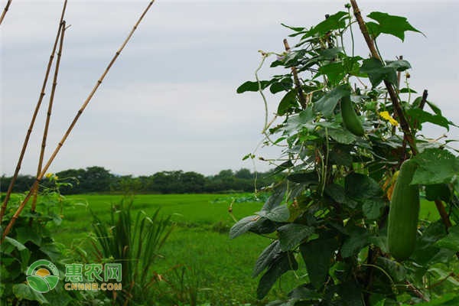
How long does the large leaf located at [389, 25] measure from end to end (metres)? Reply in plain English.
Answer: Lengthwise, the large leaf located at [389, 25] comes in at around 0.21 m.
Let me know the length of the long green gourd located at [403, 213]. (Unit: metres) Reply in plain English.
Answer: Measured along its longest side, the long green gourd located at [403, 213] is about 0.35 m.
How wide should I open the fingers to get around the long green gourd located at [403, 213] (metres)? Reply in plain English.
Answer: In reality, the long green gourd located at [403, 213] is 0.10 m wide.
